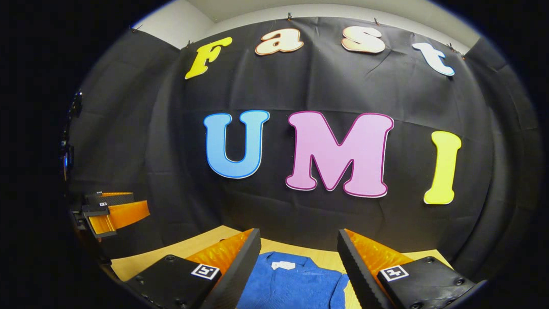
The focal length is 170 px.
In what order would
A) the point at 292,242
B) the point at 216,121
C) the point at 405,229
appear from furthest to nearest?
the point at 216,121
the point at 292,242
the point at 405,229

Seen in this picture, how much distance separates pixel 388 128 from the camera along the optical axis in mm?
448

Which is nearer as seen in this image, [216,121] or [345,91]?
[345,91]

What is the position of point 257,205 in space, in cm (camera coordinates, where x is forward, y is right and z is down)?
(66.4, -7.5, 24.6)

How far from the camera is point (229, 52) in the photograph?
714mm

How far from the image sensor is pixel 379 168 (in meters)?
0.452

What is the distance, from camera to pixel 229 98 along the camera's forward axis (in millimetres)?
713

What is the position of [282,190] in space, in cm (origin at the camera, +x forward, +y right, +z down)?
(60.3, 2.8, 15.5)

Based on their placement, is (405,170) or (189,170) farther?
(189,170)

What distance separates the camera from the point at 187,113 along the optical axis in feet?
2.555

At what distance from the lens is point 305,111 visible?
57.1 centimetres

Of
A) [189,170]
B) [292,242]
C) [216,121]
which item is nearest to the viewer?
[292,242]

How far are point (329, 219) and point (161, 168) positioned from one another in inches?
34.59

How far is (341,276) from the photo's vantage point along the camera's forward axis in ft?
1.159

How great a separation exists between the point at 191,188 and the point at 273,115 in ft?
2.085

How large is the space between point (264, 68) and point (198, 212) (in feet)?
3.064

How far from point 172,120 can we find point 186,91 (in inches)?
8.19

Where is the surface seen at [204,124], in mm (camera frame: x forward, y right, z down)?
(735, -343, -166)

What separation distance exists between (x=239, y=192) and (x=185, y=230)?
0.538 m

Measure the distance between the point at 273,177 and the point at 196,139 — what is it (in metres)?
0.455

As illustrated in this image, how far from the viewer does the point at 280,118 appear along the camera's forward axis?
612mm

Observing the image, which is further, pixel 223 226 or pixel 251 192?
pixel 223 226

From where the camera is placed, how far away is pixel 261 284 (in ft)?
1.100
